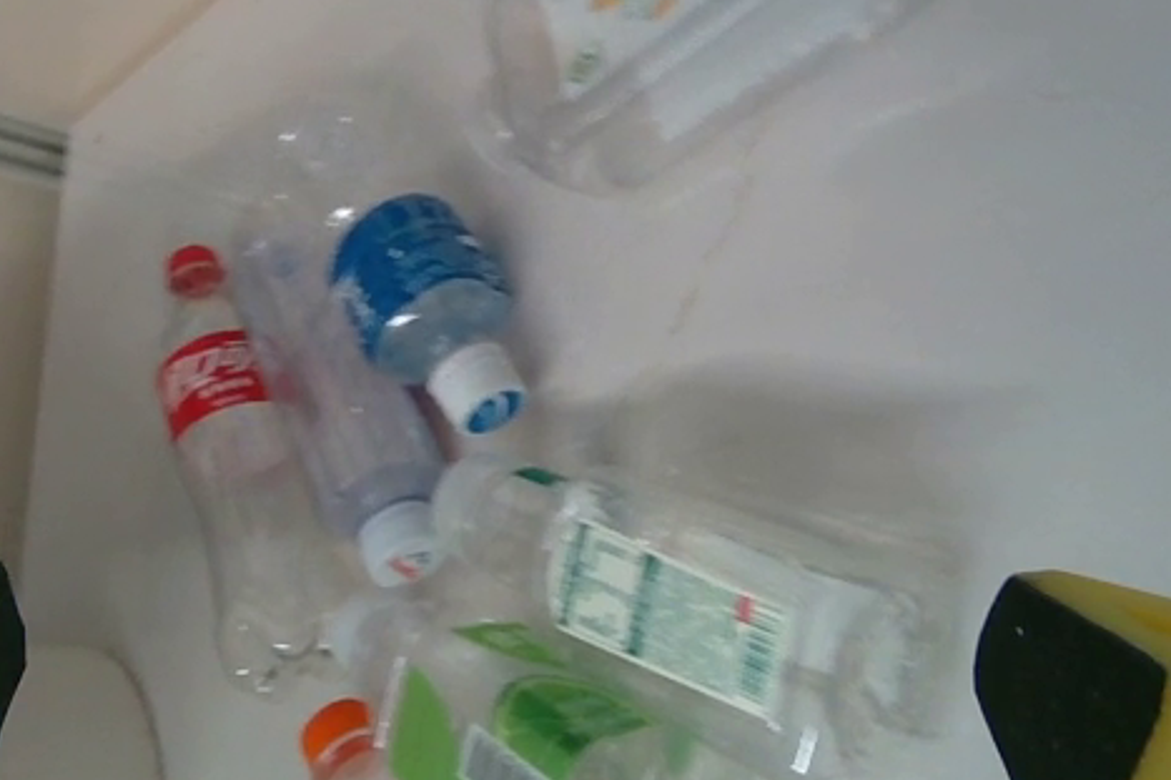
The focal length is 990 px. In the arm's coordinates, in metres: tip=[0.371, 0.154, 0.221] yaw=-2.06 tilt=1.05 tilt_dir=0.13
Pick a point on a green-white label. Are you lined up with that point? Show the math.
Green-white label: at (708, 635)
Where the gripper would land if it went straight down: (1115, 599)
Gap right in the image ≈ -0.074 m
Gap up in the image ≈ -0.009 m
Image right, in the arm's axes = (cos(yaw), sin(yaw)) = (cos(-2.06), sin(-2.06)) = (-0.470, -0.883)
Image up, in the arm's axes = (-sin(yaw), cos(yaw)) = (0.883, -0.470)
Move = gap right × image right + gap up × image up = -0.074 × (-0.470, -0.883) + (-0.009) × (0.883, -0.470) = (0.027, 0.070) m
New position = tip + move = (0.371, 0.154) + (0.027, 0.070) = (0.398, 0.224) m
Length of the move = √(0.027² + 0.070²) = 0.075 m
Lined up (within 0.02 m)? 0.075 ≥ 0.02, so no
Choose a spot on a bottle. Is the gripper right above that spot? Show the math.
Bottle: at (776, 630)
Where the gripper would land if it went straight down: (1115, 599)
Gap right in the image ≈ -0.056 m
Gap up in the image ≈ -0.007 m
Image right, in the arm's axes = (cos(yaw), sin(yaw)) = (cos(-2.06), sin(-2.06)) = (-0.470, -0.883)
Image up, in the arm's axes = (-sin(yaw), cos(yaw)) = (0.883, -0.470)
Move = gap right × image right + gap up × image up = -0.056 × (-0.470, -0.883) + (-0.007) × (0.883, -0.470) = (0.020, 0.053) m
New position = tip + move = (0.371, 0.154) + (0.020, 0.053) = (0.391, 0.207) m
Length of the move = √(0.020² + 0.053²) = 0.057 m
Lined up (within 0.02 m)? 0.057 ≥ 0.02, so no
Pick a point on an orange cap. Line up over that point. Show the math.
Orange cap: at (334, 736)
Where the gripper would land if it went straight down: (1115, 599)
Gap right in the image ≈ -0.262 m
Gap up in the image ≈ -0.052 m
Image right, in the arm's axes = (cos(yaw), sin(yaw)) = (cos(-2.06), sin(-2.06)) = (-0.470, -0.883)
Image up, in the arm's axes = (-sin(yaw), cos(yaw)) = (0.883, -0.470)
Move = gap right × image right + gap up × image up = -0.262 × (-0.470, -0.883) + (-0.052) × (0.883, -0.470) = (0.077, 0.256) m
New position = tip + move = (0.371, 0.154) + (0.077, 0.256) = (0.448, 0.410) m
Length of the move = √(0.077² + 0.256²) = 0.267 m
Lined up before moving (within 0.02 m)? 0.267 ≥ 0.02, so no
